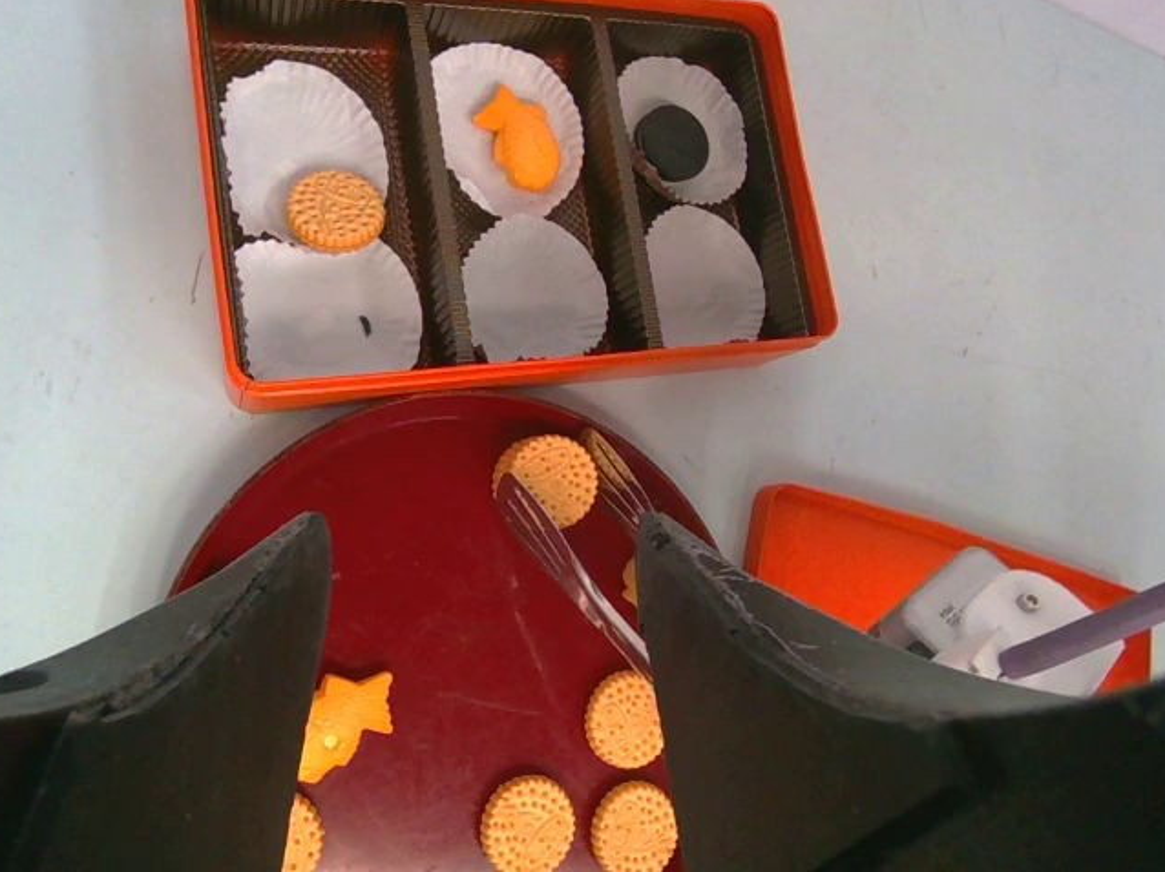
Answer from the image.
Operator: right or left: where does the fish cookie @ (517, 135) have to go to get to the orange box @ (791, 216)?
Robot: right
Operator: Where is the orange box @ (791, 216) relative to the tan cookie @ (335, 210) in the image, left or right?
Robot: right
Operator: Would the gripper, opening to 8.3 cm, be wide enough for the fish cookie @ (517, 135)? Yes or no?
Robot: yes
